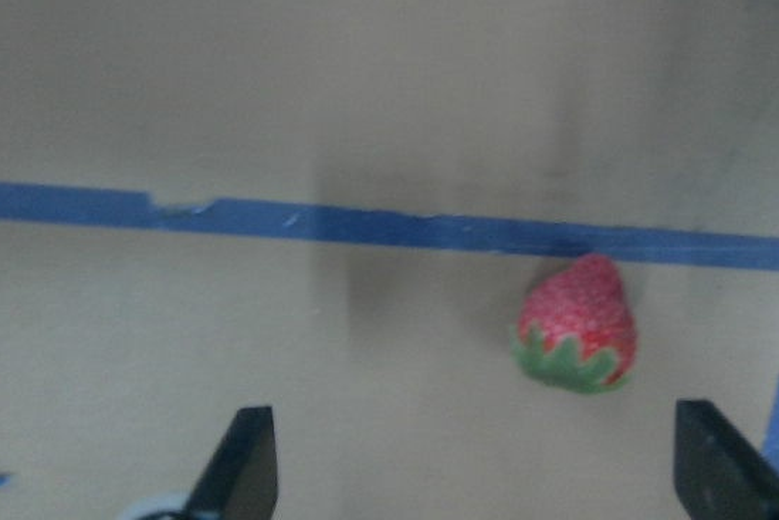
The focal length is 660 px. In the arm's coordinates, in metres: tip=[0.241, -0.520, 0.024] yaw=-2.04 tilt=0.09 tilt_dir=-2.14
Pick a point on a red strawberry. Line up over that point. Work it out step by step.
Red strawberry: pixel (575, 338)
Going straight down, the gripper lands at: (455, 374)
Gap right in the picture ≈ 0.025 m
Gap up in the picture ≈ 0.019 m
Picture right, in the arm's axes = (cos(yaw), sin(yaw)) = (cos(-2.04), sin(-2.04)) = (-0.452, -0.892)
Picture up, in the arm's axes = (-sin(yaw), cos(yaw)) = (0.892, -0.452)
Move = gap right × picture right + gap up × picture up = 0.025 × (-0.452, -0.892) + 0.019 × (0.892, -0.452) = (0.006, -0.031) m
New position = tip + move = (0.241, -0.520) + (0.006, -0.031) = (0.247, -0.551) m
Length of the move = √(0.006² + (-0.031)²) = 0.032 m
Already lined up (within 0.02 m)? 0.032 ≥ 0.02, so no
